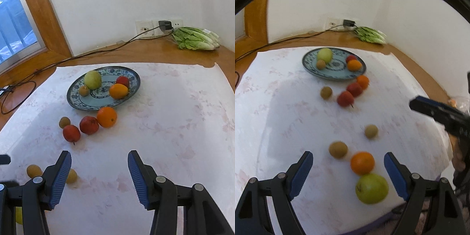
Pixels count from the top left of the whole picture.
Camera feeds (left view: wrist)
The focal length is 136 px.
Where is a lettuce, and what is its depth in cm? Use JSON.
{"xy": [197, 41], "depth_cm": 35.3}
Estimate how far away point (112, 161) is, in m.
0.197
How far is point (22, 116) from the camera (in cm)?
35.1
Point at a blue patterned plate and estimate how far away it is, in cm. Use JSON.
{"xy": [78, 103], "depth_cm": 30.2}
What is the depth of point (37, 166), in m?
0.205
